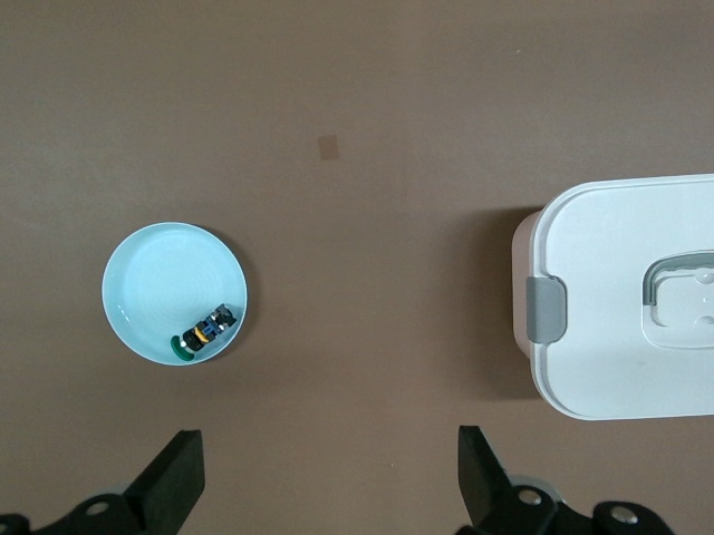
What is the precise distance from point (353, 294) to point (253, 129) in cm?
24.4

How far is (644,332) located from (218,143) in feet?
1.71

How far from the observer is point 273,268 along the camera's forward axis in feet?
1.84

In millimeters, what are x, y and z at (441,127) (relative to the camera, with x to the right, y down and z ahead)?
(102, -182, 543)

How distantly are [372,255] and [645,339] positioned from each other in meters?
0.31

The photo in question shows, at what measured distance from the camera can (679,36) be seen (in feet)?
1.75

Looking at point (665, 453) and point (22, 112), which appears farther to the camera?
point (665, 453)

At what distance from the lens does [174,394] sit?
578 mm

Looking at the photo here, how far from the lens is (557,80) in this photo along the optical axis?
538 mm

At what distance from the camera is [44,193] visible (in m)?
0.55

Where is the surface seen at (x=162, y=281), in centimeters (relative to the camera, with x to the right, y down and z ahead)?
(-25.7, 1.2, 55.9)

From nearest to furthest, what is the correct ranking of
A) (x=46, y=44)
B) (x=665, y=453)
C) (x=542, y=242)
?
(x=542, y=242) → (x=46, y=44) → (x=665, y=453)

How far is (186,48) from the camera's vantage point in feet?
1.74

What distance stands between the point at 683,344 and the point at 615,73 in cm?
34.3

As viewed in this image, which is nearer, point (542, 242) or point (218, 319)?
point (542, 242)

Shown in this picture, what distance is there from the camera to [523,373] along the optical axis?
577 mm

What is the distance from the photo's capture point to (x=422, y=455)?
1.932 ft

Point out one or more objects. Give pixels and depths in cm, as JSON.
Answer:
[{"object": "white lidded box", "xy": [625, 302], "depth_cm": 41.2}]
